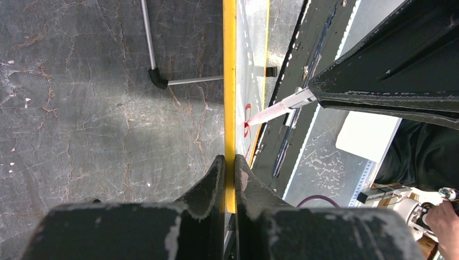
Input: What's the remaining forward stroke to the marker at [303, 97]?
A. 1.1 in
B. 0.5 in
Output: A
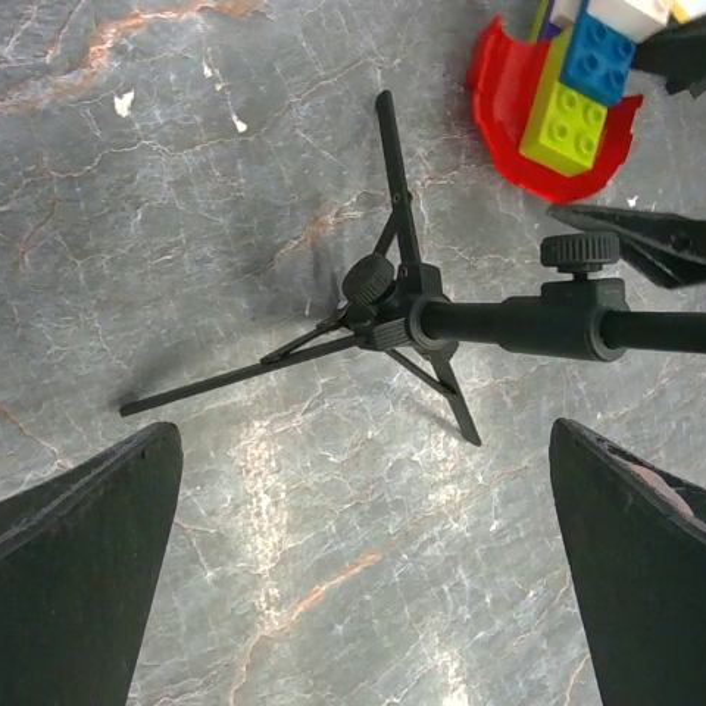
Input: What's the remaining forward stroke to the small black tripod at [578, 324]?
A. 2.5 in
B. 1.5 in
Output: B
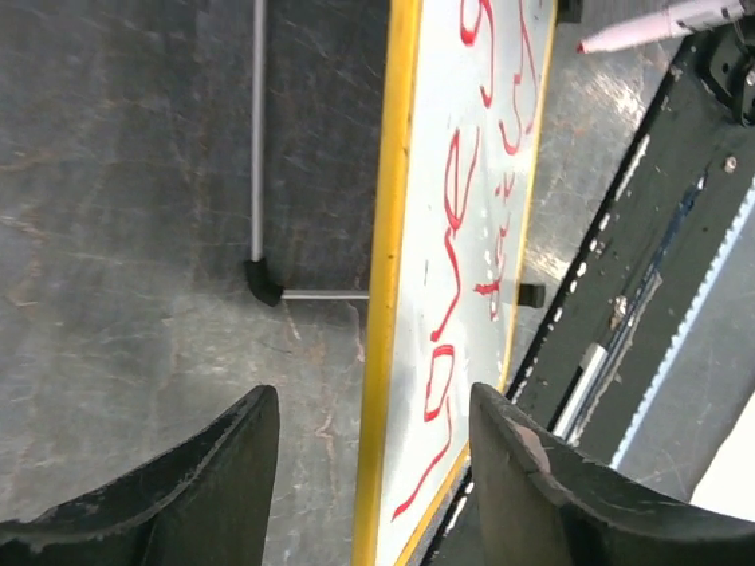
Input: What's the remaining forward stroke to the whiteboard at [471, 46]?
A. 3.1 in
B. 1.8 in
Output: A
